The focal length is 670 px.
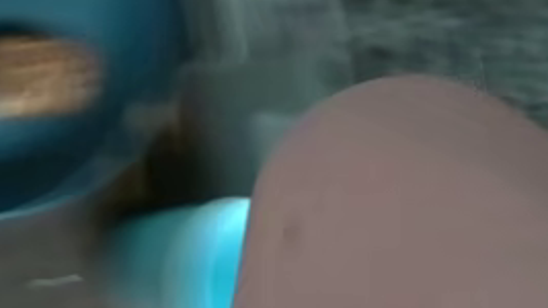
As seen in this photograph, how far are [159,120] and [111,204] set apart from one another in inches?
2.26

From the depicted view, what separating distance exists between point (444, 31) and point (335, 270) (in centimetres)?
53.3

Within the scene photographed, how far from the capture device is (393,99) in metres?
0.110

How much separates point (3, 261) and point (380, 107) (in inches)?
10.39

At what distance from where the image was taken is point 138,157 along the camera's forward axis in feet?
1.225

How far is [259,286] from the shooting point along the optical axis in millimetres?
86

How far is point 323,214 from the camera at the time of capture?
8.9 cm

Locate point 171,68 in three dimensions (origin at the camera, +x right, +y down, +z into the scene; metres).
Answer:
(-0.061, -0.050, 0.388)

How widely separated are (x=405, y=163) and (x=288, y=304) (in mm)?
26

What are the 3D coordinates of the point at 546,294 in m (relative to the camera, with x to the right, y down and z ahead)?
(0.025, 0.013, 0.065)

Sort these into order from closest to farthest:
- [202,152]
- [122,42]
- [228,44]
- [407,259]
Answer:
[407,259]
[122,42]
[228,44]
[202,152]

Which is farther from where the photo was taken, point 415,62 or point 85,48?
point 415,62

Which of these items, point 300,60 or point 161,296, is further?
point 300,60

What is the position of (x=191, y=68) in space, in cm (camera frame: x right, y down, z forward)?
(-4.9, -5.0, 38.9)

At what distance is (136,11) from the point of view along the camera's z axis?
0.334m

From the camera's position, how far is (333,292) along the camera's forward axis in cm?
7.5

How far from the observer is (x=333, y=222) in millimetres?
86

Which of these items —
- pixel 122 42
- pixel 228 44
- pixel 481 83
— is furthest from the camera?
pixel 481 83

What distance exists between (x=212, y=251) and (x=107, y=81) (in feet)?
0.338

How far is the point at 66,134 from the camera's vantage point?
1.045 feet

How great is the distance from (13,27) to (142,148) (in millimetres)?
97

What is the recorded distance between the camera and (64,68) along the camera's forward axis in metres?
0.322
